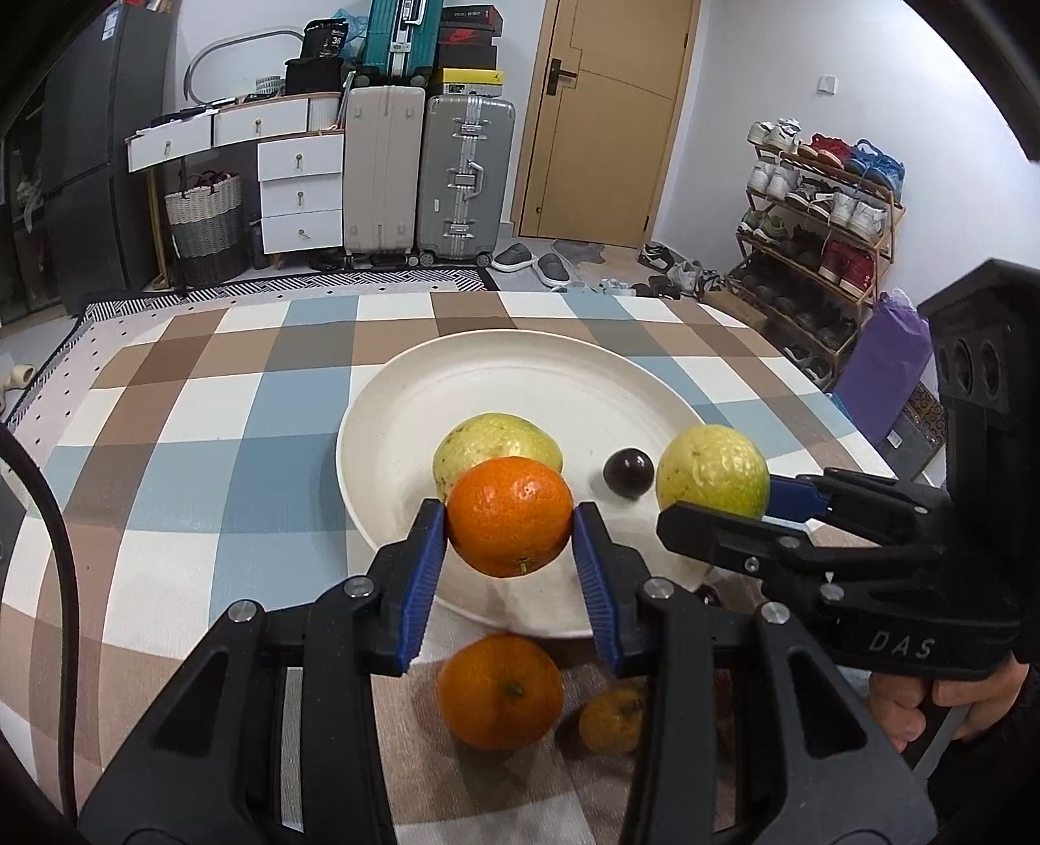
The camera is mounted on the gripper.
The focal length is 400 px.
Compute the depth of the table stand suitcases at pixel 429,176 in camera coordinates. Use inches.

Looks like 52.8 in.

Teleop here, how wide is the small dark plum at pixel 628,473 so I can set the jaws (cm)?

Something like 2.5 cm.

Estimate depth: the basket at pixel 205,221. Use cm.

Estimated at 109.9 cm.

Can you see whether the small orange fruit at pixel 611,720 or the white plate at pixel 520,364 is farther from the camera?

The white plate sits farther back.

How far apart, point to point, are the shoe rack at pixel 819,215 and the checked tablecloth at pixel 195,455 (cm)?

The distance is about 166.7 cm.

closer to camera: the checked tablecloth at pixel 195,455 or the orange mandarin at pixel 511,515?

The orange mandarin sits closer.

